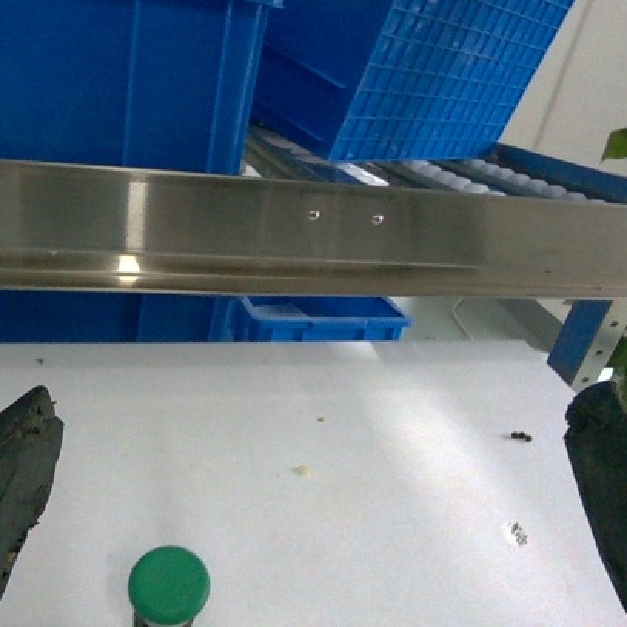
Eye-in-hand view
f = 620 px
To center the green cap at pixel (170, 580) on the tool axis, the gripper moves 5.0 centimetres to the left and 19.9 centimetres down.
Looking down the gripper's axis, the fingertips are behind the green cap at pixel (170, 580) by 9.7 centimetres.
